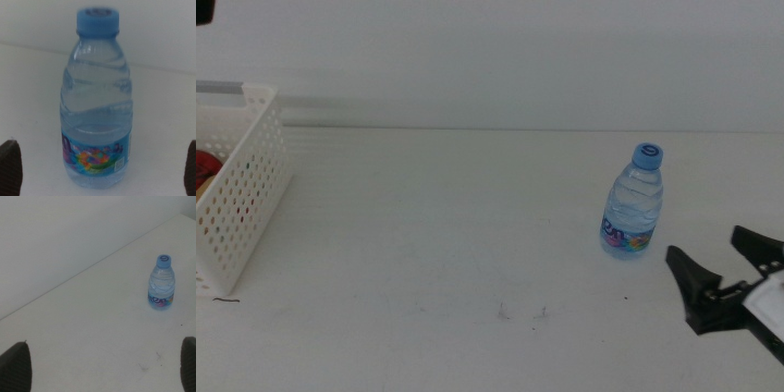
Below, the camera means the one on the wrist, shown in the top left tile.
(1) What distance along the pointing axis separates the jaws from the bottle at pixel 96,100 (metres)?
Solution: 0.090m.
